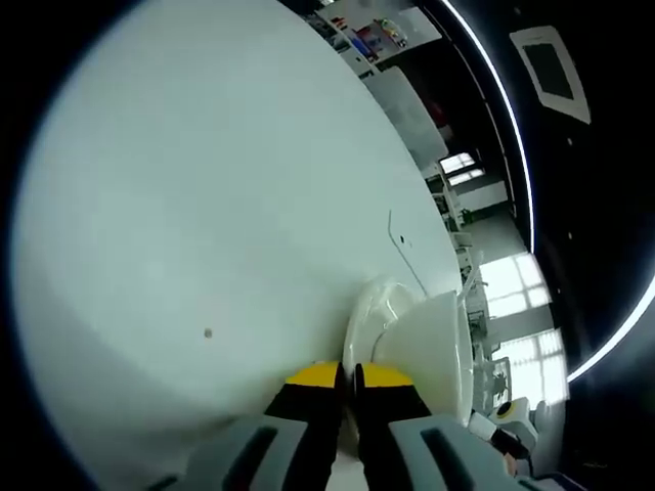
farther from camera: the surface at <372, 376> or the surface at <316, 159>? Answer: the surface at <316, 159>
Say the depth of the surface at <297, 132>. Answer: 15.4 cm
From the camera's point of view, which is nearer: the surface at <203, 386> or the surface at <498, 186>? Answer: the surface at <203, 386>
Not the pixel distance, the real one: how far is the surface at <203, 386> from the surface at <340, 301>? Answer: 10.1 cm
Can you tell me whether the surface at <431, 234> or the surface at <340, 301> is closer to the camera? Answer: the surface at <340, 301>
